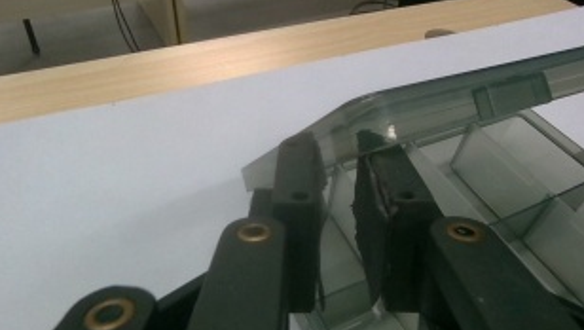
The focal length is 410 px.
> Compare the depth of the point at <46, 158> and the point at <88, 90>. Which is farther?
the point at <88, 90>
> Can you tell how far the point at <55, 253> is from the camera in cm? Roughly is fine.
22 cm
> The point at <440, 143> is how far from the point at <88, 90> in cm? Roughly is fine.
29 cm
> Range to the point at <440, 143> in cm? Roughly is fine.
26 cm
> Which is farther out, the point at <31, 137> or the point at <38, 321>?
the point at <31, 137>
